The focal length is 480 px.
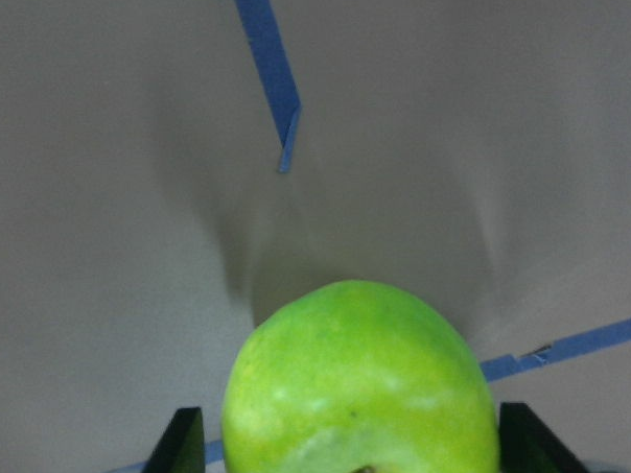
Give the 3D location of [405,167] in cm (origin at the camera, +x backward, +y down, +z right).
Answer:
(-16.1, -2.3, 3.0)

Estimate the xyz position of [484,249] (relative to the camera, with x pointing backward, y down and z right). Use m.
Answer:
(-0.171, 0.004, 0.060)

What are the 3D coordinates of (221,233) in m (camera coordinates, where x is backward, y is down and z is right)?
(-0.166, -0.001, -0.032)

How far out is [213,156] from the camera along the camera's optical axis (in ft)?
0.52

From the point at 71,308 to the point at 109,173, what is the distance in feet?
0.17

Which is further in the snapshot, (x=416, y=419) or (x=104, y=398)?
(x=104, y=398)

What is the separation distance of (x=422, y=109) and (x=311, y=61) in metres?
0.04

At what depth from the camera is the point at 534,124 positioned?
15.8 cm

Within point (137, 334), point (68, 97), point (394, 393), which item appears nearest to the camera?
point (394, 393)

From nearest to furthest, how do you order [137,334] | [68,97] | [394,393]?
[394,393], [68,97], [137,334]

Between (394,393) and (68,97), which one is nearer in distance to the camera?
(394,393)

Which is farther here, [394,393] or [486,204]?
[486,204]

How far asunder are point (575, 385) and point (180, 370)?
0.15 meters

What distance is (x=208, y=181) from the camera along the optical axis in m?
0.16

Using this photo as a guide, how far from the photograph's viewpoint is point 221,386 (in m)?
0.18

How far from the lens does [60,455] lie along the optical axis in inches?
7.60

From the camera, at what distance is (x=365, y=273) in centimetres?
17.2

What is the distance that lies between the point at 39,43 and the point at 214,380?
128 millimetres

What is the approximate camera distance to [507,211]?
16.7cm

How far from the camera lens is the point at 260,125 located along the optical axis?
15.5 centimetres

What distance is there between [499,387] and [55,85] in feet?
0.63

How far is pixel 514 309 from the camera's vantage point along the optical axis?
17.9cm

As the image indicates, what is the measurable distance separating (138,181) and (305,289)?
0.223 feet
